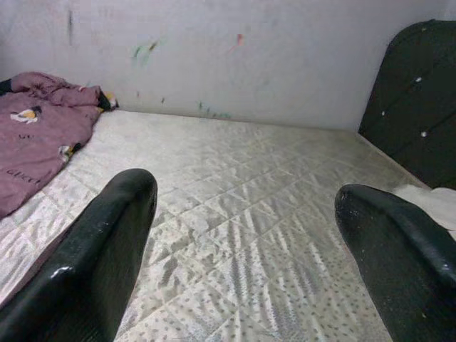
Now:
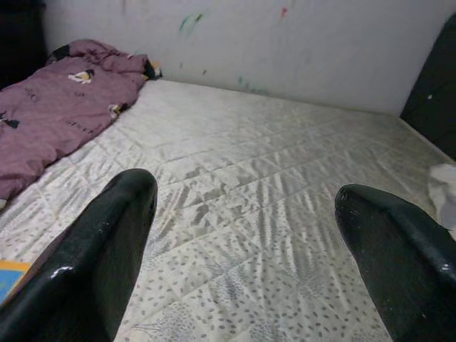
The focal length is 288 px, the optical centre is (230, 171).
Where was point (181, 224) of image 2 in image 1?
[147, 288]
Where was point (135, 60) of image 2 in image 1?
[87, 93]
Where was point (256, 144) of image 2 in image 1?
[223, 177]
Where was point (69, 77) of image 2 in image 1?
[11, 116]
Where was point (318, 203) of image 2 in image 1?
[292, 239]
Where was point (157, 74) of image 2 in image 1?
[112, 105]
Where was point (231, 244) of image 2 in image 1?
[204, 306]
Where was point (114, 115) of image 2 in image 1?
[65, 158]
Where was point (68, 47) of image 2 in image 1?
[9, 82]
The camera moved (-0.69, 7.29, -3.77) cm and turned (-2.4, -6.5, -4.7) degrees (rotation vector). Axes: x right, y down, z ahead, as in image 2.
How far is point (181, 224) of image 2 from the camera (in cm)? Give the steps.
Match in image 1: (147, 288)
Lens distortion: small
With the camera's turn undone = (147, 288) rotated by (2.4, 6.5, 4.7) degrees = (174, 266)
Shift in y = 266 - 224 = 42 px
Pixels from centre = 266 - 171 = 95 px
Depth = (focal length · move down - pixels from centre · move ahead) / shift = (288 · 7.29 - 95 · (-3.77)) / 42 = (2099.52 - (-358.15)) / 42 = 2457.67 / 42 = 58.5 cm
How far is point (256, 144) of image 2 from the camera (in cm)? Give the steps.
Match in image 1: (223, 177)
Lens distortion: small
With the camera's turn undone = (223, 177) rotated by (2.4, 6.5, 4.7) degrees = (256, 166)
Shift in y = 166 - 144 = 22 px
Pixels from centre = 166 - 171 = -5 px
Depth = (focal length · move down - pixels from centre · move ahead) / shift = (288 · 7.29 - (-5) · (-3.77)) / 22 = (2099.52 - 18.85) / 22 = 2080.67 / 22 = 94.6 cm
